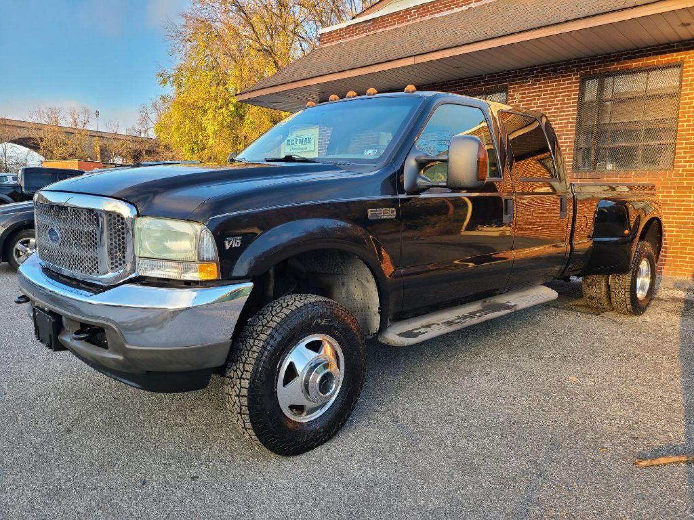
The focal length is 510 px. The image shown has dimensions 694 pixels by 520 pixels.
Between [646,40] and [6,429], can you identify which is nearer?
[6,429]

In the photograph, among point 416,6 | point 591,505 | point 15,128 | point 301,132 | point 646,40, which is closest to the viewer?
point 591,505

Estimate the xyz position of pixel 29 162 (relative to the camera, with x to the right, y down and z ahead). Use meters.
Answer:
(-24.96, -7.71, 39.72)

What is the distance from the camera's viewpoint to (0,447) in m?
2.54

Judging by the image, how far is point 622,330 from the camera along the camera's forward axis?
15.8ft

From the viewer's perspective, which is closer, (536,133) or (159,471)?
(159,471)

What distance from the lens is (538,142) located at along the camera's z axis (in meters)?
4.37

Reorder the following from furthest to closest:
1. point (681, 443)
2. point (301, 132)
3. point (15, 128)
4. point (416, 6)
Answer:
point (15, 128)
point (416, 6)
point (301, 132)
point (681, 443)

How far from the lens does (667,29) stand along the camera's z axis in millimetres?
6766

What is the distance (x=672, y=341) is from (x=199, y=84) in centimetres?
1850

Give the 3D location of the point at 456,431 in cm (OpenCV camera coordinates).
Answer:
(61, 95, 280)

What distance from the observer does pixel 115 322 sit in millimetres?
2146

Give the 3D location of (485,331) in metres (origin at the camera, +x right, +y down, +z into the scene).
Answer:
(1.28, 0.66, 4.68)

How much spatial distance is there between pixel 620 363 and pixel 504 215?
1.48 metres

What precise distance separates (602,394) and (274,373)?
2257 mm

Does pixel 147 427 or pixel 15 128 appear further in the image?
pixel 15 128

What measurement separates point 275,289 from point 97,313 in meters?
1.05

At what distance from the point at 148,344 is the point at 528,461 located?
6.20 feet

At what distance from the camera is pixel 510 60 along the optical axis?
854 cm

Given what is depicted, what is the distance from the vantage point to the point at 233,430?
9.14 ft

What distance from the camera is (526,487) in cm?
230

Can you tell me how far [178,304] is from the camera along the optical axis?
2098 mm

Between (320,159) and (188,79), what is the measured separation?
18.6 meters
